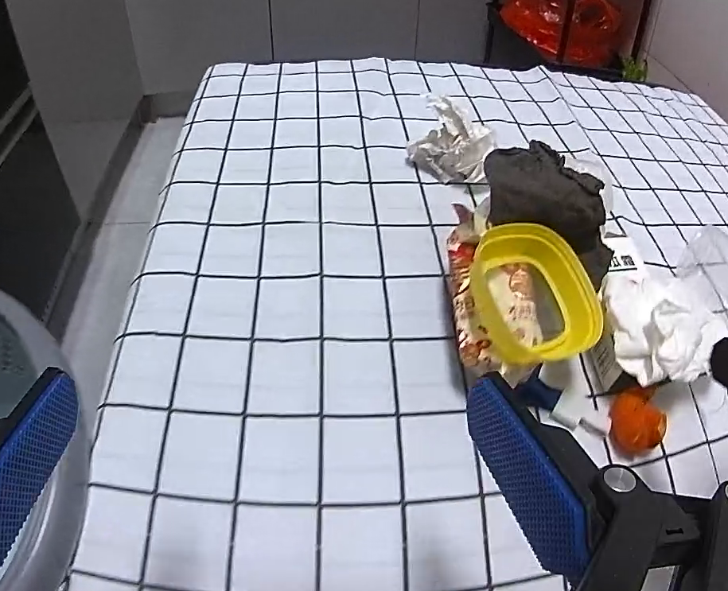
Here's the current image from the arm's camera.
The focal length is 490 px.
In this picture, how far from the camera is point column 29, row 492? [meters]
Somewhere near 0.074 meters.

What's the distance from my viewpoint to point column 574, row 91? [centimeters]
Somewhere near 49.6 centimeters.

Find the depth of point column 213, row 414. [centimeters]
Approximately 23.5 centimeters.

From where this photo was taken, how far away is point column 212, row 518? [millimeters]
I'd say 201 millimeters.

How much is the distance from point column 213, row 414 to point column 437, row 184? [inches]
About 9.3 inches apart.

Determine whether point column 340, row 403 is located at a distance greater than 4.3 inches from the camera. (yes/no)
yes

